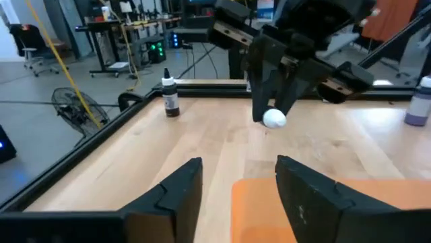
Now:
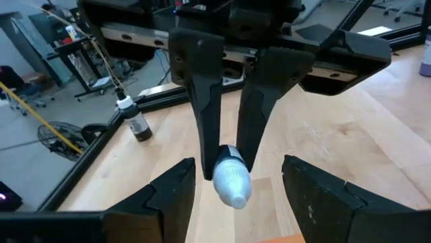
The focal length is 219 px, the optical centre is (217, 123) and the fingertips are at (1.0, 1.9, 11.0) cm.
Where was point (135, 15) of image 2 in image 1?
[235, 21]
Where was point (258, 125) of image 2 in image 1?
[291, 100]
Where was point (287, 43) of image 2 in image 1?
[318, 60]
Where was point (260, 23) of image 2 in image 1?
[308, 44]
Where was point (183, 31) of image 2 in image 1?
[266, 36]
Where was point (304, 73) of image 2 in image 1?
[321, 81]
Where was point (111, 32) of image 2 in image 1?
[219, 26]
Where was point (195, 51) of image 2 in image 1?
[269, 49]
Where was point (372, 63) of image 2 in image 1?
[363, 86]
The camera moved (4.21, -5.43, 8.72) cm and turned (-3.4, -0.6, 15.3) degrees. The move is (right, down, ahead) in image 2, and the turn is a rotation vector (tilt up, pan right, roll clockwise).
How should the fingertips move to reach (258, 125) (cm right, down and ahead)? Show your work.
In image 1: (291, 100)
Lens distortion: small
Without the rotation = (291, 100) rotated by (3.4, 0.6, -15.3) degrees = (284, 67)
Disparity in y = 67 - 125 = -58 px
Pixels from centre = 67 - 123 = -56 px
Depth = (focal length × move down - pixels from centre × move ahead) / disparity = (219 × (-5.43) - (-56) × 8.72) / (-58) = (-1189.17 - (-488.32)) / (-58) = -700.85 / (-58) = 12.1 cm
Right of the camera = (x - centre x) × depth / focal length = (258 - 217) × 12.1 / 219 = 2.3 cm
Down from the camera = (y - centre y) × depth / focal length = (125 - 123) × 12.1 / 219 = 0.1 cm
From the fingertips = (right, down, depth) - fingertips = (2.3, 0.1, 12.1) - (1.0, 1.9, 11.0) = (1.3, -1.8, 1.1) cm
Would the fingertips close on that exact spot? no
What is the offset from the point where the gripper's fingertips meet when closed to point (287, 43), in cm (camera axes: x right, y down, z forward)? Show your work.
In image 1: (318, 60)
Lens distortion: small, but the parallax is too slight for a reliable depth
Estimated depth ≈ 12.7 cm
Right of the camera = (x - centre x) × depth / focal length = (287 - 217) × 12.7 / 219 = 4.1 cm
Down from the camera = (y - centre y) × depth / focal length = (43 - 123) × 12.7 / 219 = -4.6 cm
From the fingertips = (right, down, depth) - fingertips = (4.1, -4.6, 12.7) - (1.0, 1.9, 11.0) = (3.1, -6.5, 1.7) cm
Would the fingertips close on that exact spot? no
